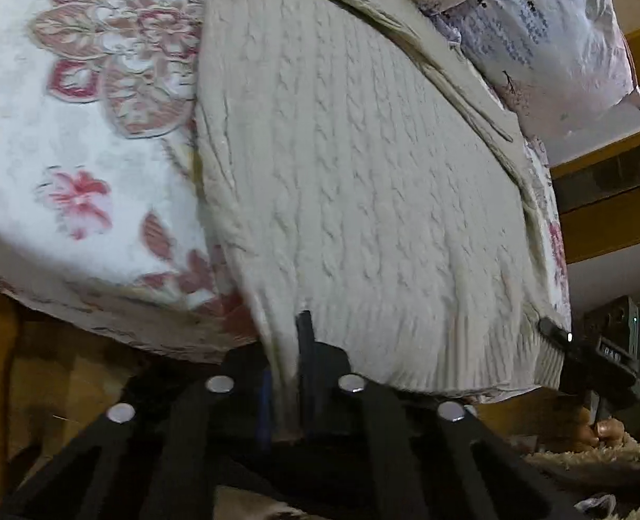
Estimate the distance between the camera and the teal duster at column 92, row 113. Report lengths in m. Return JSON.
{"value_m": null}
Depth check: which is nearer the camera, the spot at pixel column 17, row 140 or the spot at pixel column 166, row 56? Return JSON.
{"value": "spot at pixel column 17, row 140"}
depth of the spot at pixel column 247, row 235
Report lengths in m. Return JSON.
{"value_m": 0.103}
